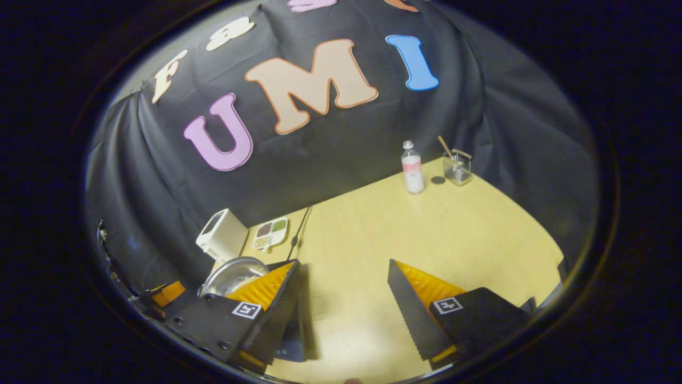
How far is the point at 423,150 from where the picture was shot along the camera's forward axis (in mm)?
634

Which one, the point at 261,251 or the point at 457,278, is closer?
the point at 457,278

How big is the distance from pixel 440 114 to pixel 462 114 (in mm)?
139

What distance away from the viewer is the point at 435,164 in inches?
26.45

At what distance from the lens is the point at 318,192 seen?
0.679 m

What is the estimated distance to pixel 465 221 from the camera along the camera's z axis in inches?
14.82

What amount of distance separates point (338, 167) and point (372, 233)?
0.992 ft

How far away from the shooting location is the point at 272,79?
15.37 inches

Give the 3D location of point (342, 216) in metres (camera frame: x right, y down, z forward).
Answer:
(0.002, 0.083, 0.592)

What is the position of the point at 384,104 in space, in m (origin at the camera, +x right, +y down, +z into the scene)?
(0.150, -0.357, 0.503)

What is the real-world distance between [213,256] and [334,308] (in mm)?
504

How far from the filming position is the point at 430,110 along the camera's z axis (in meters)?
0.527

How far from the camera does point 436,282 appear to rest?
0.091 m

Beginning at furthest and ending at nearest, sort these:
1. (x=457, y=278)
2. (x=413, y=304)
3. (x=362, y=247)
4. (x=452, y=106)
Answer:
(x=452, y=106) > (x=362, y=247) > (x=457, y=278) > (x=413, y=304)

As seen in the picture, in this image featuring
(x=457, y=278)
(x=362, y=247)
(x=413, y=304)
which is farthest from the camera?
(x=362, y=247)

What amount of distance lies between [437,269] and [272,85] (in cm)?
73.7

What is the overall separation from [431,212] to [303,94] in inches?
22.50

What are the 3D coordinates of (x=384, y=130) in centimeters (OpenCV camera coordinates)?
(15.3, -26.4, 56.4)

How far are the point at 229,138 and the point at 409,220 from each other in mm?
682

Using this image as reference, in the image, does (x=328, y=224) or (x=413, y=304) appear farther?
(x=328, y=224)

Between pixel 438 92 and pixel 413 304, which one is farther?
pixel 438 92

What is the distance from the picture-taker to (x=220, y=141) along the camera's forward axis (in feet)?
1.605

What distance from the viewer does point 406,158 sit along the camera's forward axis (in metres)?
0.495
